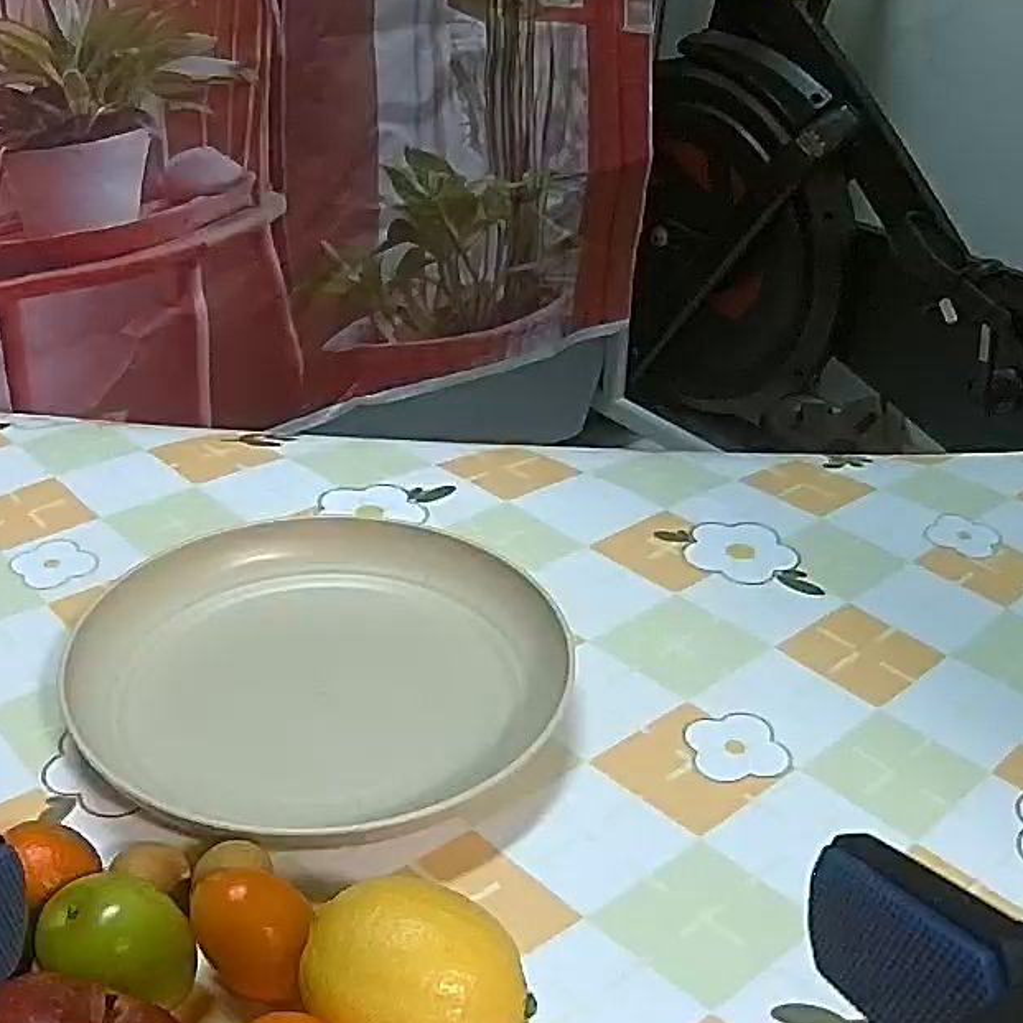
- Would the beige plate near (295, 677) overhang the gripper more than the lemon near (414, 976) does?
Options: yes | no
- yes
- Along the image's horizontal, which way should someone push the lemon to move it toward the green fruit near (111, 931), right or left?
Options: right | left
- left
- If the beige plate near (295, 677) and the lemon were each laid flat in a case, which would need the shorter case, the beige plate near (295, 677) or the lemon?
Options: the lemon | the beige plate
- the lemon
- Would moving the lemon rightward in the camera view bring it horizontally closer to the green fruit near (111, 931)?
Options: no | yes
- no
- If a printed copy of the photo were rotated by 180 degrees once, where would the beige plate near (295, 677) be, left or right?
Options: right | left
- right
